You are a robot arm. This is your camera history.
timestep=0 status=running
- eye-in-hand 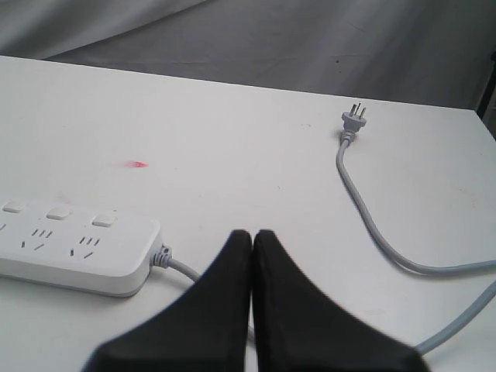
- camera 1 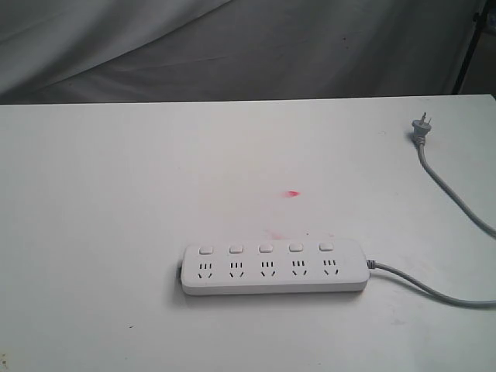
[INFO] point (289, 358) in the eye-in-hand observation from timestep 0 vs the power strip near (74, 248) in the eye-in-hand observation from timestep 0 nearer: Point (289, 358) in the eye-in-hand observation from timestep 0.
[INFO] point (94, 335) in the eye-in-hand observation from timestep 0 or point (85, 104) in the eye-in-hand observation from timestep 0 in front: Point (94, 335) in the eye-in-hand observation from timestep 0.
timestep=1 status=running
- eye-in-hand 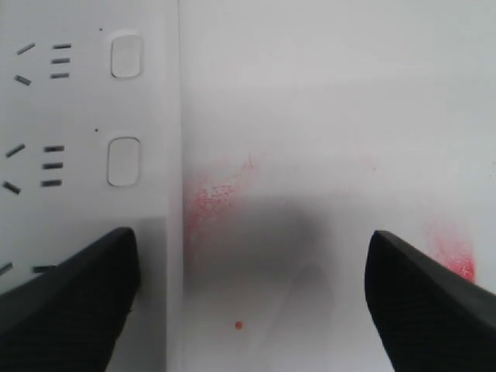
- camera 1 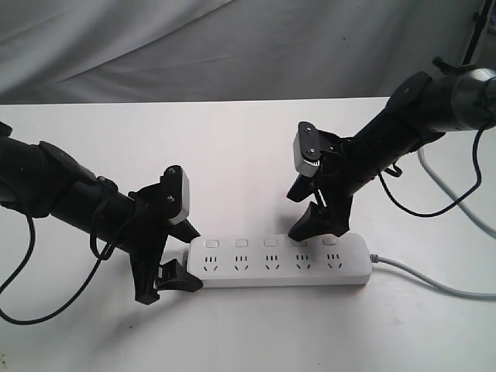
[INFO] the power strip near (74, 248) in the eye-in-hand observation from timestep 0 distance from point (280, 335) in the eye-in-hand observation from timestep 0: 27.9cm.
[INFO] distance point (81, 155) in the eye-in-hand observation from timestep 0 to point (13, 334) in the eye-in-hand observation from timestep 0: 24.0cm.
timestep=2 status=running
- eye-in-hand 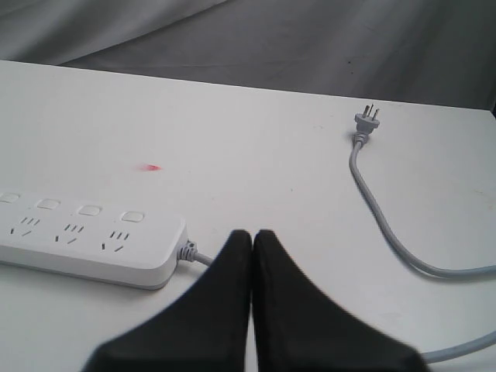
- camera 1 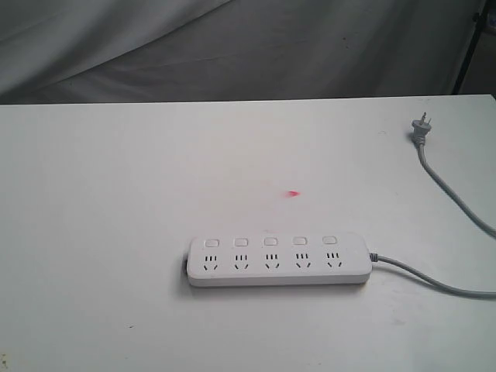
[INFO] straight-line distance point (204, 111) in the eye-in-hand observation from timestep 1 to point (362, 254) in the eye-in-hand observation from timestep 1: 9.1cm.
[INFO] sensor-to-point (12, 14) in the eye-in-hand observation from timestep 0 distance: 115.8cm.
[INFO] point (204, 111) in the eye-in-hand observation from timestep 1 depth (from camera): 17.2cm.
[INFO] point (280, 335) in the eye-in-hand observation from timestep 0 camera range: 6.1cm.
